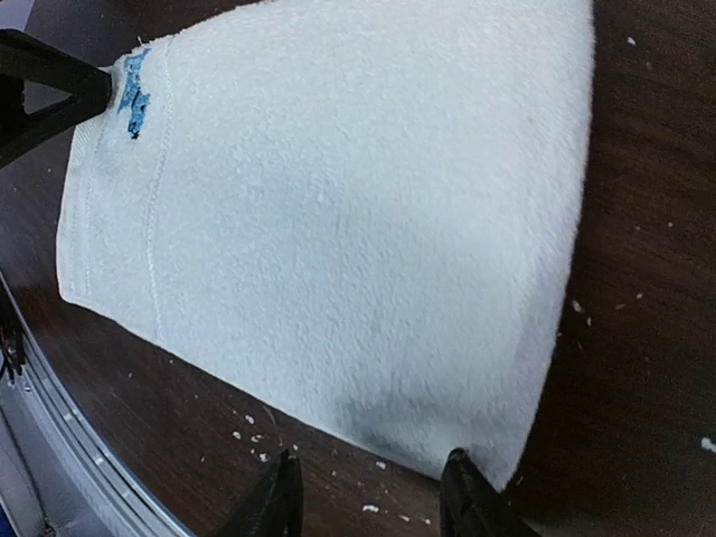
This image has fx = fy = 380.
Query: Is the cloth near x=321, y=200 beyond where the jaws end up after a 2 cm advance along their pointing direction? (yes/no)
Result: Yes
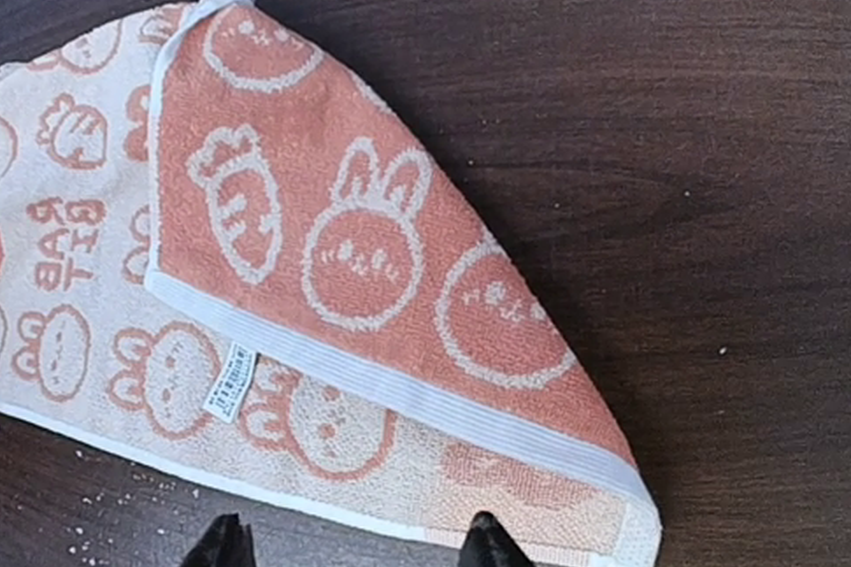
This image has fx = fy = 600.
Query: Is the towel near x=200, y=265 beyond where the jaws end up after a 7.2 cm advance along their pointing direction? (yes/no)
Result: Yes
